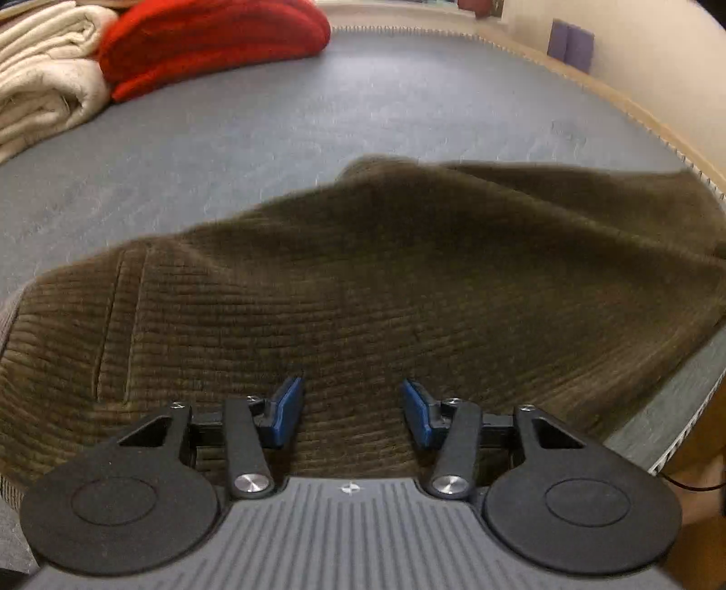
Input: Let me know whether the spot at pixel column 464, row 158 is farther from the camera than 30 centimeters. (yes/no)
Output: Yes
Input: Tell me the distance from the viewpoint to the spot at pixel column 245, row 193. (in centimetres) Leave out the unit.
Output: 31.2
Input: Am I right that the spot at pixel column 297, row 116 is closer to the camera than the spot at pixel column 424, row 156, or not? (yes/no)
Output: No
Input: Let me know the depth of the spot at pixel column 228, row 147. (in centimetres) Leave out the unit.
Output: 37.7
Input: Compute the depth of the spot at pixel column 488, row 62 in camera coordinates. (in centimetres) Leave out the unit.
Output: 82.5
Input: Need depth of the spot at pixel column 490, row 49 from the camera. (in centimetres) Leave out the unit.
Output: 105.8
Input: Distance from the spot at pixel column 424, row 156 to the spot at pixel column 464, row 158? (in centimetres) Leave out the unit.
Output: 5.3
